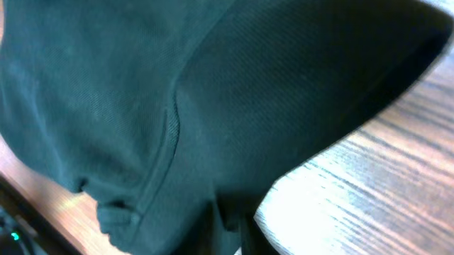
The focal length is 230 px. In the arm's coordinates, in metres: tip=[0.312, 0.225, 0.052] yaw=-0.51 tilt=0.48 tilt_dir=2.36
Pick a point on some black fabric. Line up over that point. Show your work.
Black fabric: at (245, 85)
Going straight down, the gripper lands at: (254, 172)
Gap right in the image ≈ -0.007 m
Gap up in the image ≈ 0.047 m
Image right, in the arm's axes = (cos(yaw), sin(yaw)) = (cos(-0.51), sin(-0.51)) = (0.873, -0.488)
Image up, in the arm's axes = (-sin(yaw), cos(yaw)) = (0.488, 0.873)
Move = gap right × image right + gap up × image up = -0.007 × (0.873, -0.488) + 0.047 × (0.488, 0.873) = (0.017, 0.044) m
Goal = tip + move = (0.312, 0.225) + (0.017, 0.044) = (0.329, 0.269) m
Length of the move = √(0.017² + 0.044²) = 0.047 m
Lined up to begin with (within 0.02 m)? 0.047 ≥ 0.02, so no
